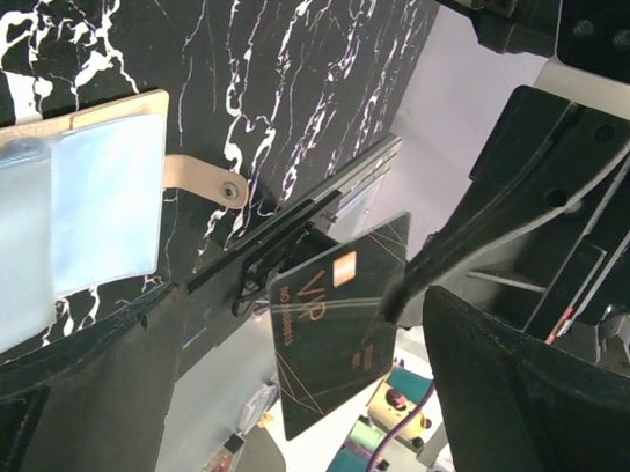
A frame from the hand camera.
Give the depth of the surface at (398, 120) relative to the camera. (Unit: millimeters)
748 millimeters
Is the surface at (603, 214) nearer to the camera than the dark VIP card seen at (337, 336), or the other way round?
the dark VIP card seen at (337, 336)
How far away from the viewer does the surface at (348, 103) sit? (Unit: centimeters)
49.2 centimeters
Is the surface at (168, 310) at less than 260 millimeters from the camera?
yep
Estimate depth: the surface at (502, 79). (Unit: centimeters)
64.4 centimeters
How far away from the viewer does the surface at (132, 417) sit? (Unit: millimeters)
103 millimeters
